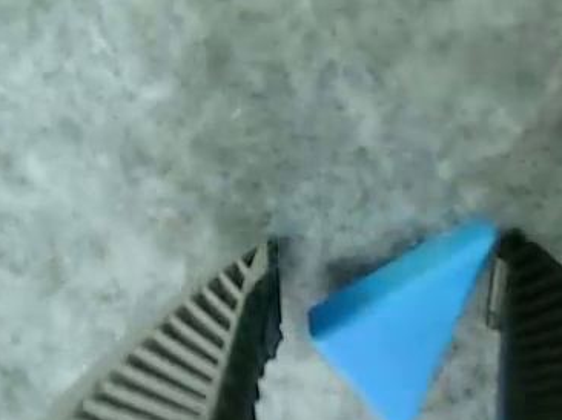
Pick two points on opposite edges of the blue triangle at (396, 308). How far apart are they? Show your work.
Physical size ≈ 2.0 cm
Opposite edges: (346, 286), (452, 334)
Size in the image = sqrt((452 - 346)^2 + (334 - 286)^2) = 116 px
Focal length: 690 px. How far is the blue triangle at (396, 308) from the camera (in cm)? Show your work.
Distance = focal length * physical size / size in the image = 690 * 2.0 / 116 = 11.9 cm
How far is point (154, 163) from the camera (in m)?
0.108
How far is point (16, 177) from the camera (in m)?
0.108
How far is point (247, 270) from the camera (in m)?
0.110
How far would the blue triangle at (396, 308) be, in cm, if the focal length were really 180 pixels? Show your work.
Distance = focal length * physical size / size in the image = 180 * 2.0 / 116 = 3.1 cm
